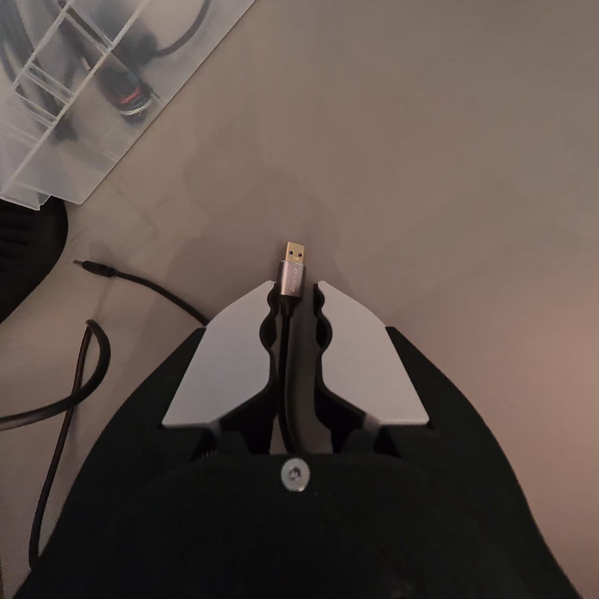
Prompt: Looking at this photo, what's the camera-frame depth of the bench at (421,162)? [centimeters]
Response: 14.2 cm

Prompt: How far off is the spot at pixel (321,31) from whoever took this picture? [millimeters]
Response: 179 mm

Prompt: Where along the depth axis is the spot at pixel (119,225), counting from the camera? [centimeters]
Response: 22.9 cm

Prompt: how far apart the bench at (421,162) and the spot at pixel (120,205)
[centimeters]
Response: 25.2 cm

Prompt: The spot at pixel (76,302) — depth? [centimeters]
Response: 23.6 cm

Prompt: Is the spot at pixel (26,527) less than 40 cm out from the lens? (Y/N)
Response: Y

